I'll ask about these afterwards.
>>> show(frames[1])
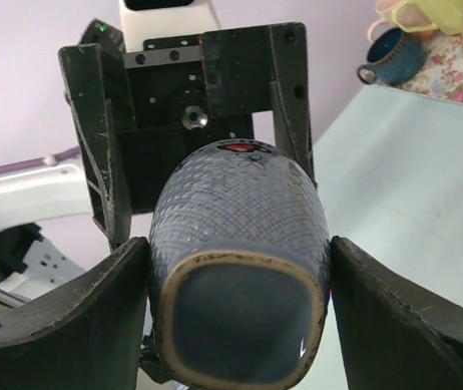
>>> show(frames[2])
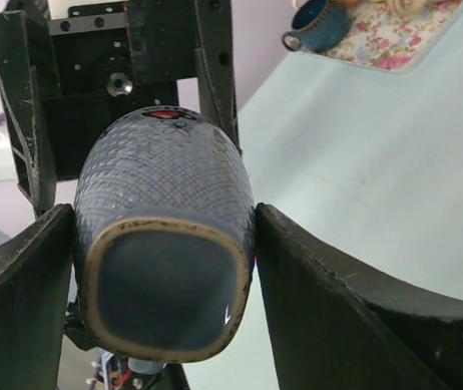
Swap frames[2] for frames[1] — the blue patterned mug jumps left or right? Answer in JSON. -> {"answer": "right"}
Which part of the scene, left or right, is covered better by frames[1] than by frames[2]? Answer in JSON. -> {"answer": "left"}
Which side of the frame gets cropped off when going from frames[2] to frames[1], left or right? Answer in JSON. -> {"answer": "right"}
